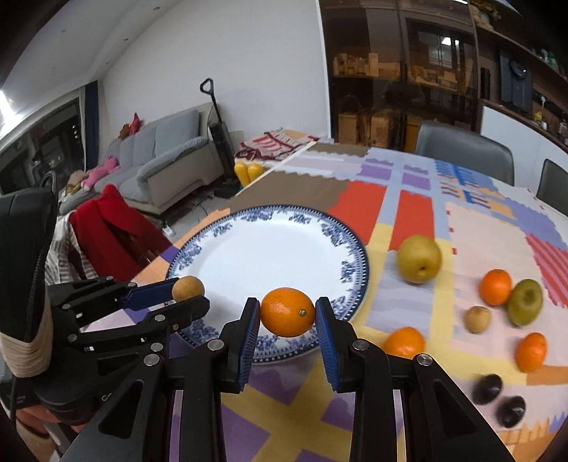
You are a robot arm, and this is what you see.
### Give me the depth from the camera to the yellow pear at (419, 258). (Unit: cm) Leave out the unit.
17.4

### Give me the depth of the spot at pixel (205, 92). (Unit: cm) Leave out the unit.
136.2

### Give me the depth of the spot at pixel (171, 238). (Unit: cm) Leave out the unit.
158.5

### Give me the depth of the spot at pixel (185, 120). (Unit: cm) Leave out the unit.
172.4

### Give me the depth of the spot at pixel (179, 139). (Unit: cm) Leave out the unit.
180.9

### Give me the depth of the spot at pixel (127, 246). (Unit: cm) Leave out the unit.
38.6

